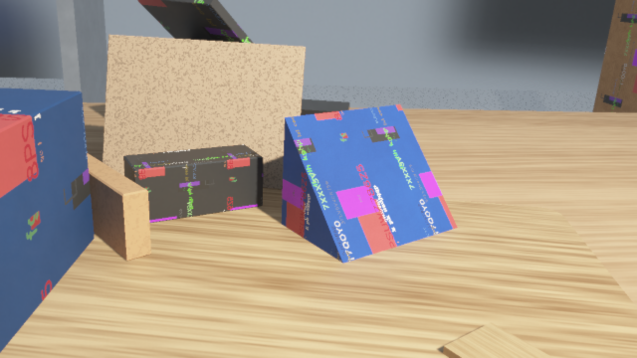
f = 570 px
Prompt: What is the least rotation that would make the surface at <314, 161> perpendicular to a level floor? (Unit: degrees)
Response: 42

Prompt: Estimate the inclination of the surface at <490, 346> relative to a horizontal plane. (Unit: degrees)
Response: 0

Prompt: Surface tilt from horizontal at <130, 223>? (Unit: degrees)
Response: 90

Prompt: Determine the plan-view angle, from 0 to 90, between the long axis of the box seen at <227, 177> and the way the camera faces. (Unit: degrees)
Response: 60

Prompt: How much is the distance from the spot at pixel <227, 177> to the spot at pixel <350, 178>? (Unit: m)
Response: 0.08

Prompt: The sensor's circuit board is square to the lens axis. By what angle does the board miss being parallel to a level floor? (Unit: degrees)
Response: 71

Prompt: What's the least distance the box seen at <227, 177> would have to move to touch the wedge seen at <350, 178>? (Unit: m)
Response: 0.03

